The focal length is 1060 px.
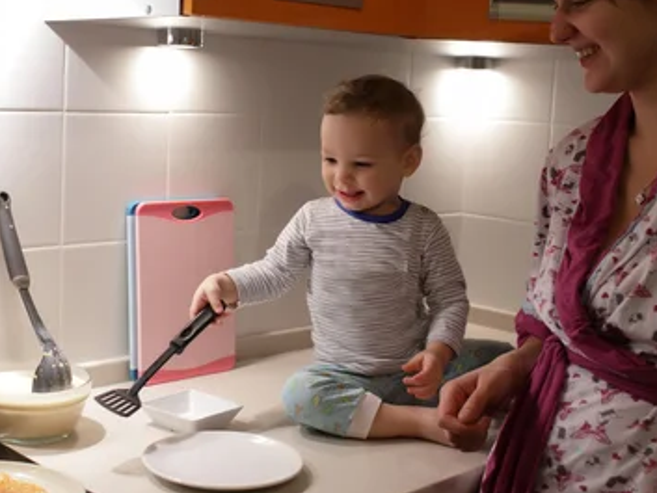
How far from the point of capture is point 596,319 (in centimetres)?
121

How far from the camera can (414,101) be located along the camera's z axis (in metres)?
1.53

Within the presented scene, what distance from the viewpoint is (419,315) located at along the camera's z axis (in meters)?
1.56

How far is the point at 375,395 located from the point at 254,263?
1.01 ft

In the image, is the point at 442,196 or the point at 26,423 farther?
the point at 442,196

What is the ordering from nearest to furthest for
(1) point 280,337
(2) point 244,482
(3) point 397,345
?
(2) point 244,482
(3) point 397,345
(1) point 280,337

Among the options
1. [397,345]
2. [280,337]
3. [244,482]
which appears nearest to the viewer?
[244,482]

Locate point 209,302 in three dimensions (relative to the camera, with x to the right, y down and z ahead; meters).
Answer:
(-0.17, 0.08, 1.48)

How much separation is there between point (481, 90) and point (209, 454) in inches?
41.5

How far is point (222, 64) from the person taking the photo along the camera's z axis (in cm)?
169

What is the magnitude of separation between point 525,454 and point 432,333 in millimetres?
267

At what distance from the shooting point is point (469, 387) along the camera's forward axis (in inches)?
53.3

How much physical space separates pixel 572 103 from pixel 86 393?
3.49 feet

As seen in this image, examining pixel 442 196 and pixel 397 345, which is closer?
pixel 397 345

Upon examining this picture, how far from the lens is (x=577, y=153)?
4.31ft

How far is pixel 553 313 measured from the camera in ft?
4.16

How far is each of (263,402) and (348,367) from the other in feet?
0.46

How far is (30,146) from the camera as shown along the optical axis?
145 centimetres

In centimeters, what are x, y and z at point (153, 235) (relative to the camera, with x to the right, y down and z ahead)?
(-26, -2, 159)

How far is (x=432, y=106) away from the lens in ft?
6.83

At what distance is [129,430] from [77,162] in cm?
40

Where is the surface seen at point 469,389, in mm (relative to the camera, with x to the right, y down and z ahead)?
(175, 178, 1353)

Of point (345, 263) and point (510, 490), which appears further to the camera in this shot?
point (345, 263)
